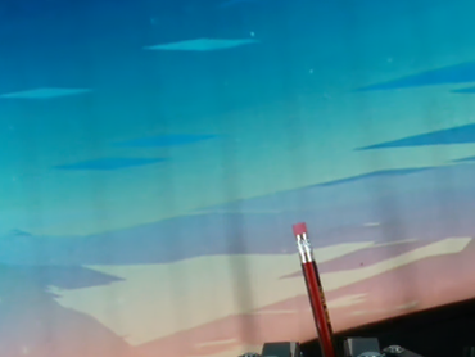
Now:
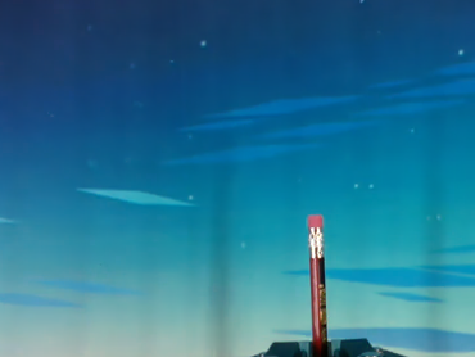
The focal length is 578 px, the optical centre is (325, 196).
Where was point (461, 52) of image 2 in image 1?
out of view
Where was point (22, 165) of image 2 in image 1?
[86, 36]
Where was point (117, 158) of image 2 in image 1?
[174, 11]
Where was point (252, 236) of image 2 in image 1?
[316, 61]
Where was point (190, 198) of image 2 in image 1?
[251, 34]
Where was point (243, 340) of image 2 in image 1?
[324, 164]
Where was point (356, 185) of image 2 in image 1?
out of view
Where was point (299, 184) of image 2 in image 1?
[354, 0]
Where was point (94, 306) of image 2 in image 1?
[175, 157]
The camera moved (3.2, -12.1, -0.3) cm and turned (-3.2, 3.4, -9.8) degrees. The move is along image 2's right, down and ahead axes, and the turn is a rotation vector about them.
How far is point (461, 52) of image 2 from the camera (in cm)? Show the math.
In image 1: out of view, so can't triangulate
Estimated depth: about 32.7 cm
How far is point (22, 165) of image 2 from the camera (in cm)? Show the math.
In image 1: (86, 36)
Lens distortion: small
Corrected for the turn = (86, 36) rotated by (3.2, -3.4, 9.8) degrees = (75, -47)
Parallax in y = -47 - 165 = -212 px
Pixels from centre = -47 - 196 = -243 px
Depth = (focal length * move down - pixels from centre * move ahead) / parallax = (578 * (-12.1) - (-243) * (-0.3)) / (-212) = (-6993.8 - 72.9) / (-212) = -7066.7 / (-212) = 33.3 cm
